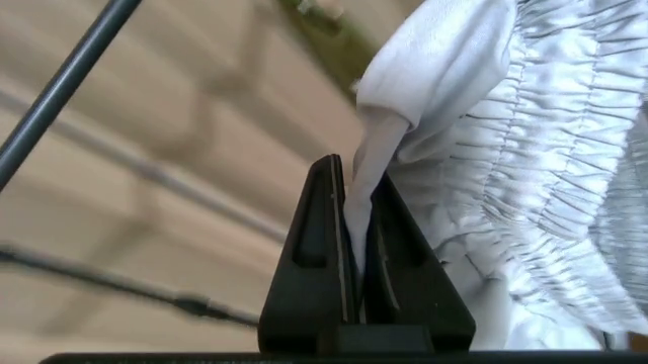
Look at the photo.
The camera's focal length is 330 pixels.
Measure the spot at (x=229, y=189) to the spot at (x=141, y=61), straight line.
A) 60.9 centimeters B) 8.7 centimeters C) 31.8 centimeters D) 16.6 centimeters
C)
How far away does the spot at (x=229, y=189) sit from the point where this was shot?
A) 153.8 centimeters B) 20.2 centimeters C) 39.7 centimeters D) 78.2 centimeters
D)
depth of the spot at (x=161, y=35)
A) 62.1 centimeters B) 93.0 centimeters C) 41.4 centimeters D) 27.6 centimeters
A)
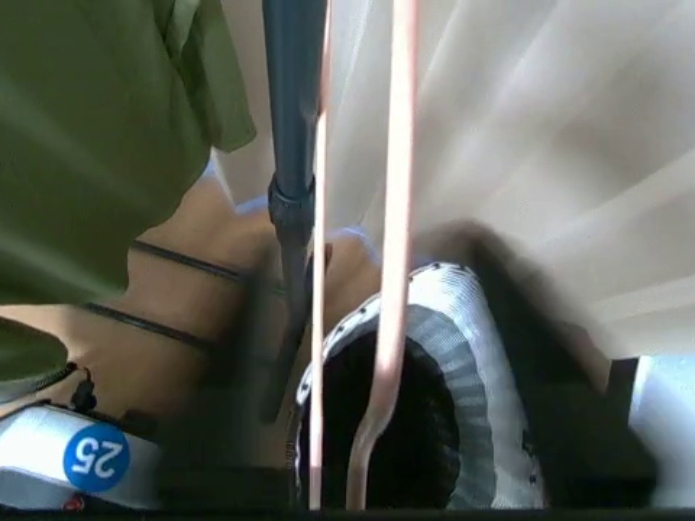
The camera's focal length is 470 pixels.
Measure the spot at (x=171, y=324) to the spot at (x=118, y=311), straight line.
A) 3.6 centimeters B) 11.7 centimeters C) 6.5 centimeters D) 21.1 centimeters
B)
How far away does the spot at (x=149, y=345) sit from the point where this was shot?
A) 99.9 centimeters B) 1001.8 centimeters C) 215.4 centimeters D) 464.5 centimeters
A)
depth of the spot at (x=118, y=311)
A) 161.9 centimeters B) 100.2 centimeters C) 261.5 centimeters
B)
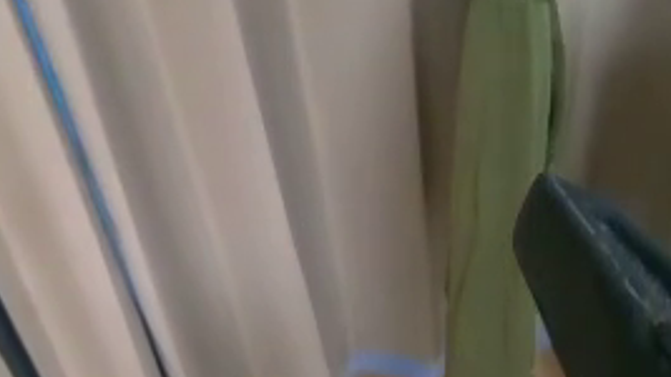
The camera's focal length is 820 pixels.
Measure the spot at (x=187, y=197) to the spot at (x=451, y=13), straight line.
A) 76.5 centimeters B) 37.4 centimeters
B)
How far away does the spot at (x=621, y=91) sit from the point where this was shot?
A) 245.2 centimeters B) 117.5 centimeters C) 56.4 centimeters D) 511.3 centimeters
B)
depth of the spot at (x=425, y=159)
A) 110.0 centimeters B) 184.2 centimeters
A)
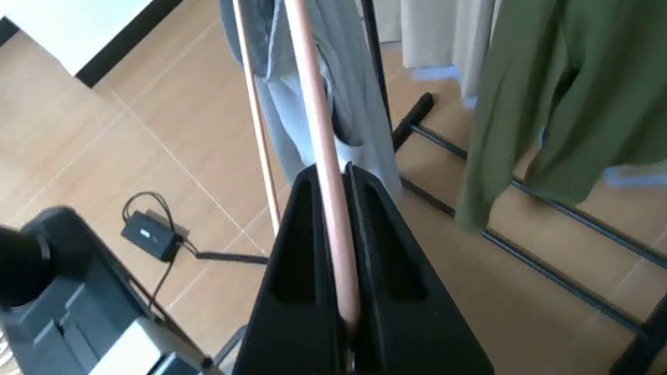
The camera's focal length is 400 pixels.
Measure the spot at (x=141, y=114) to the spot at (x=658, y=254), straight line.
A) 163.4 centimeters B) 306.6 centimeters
A)
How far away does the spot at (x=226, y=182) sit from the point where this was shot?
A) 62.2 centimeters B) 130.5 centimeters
B)
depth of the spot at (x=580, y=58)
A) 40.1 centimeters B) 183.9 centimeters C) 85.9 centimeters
A)
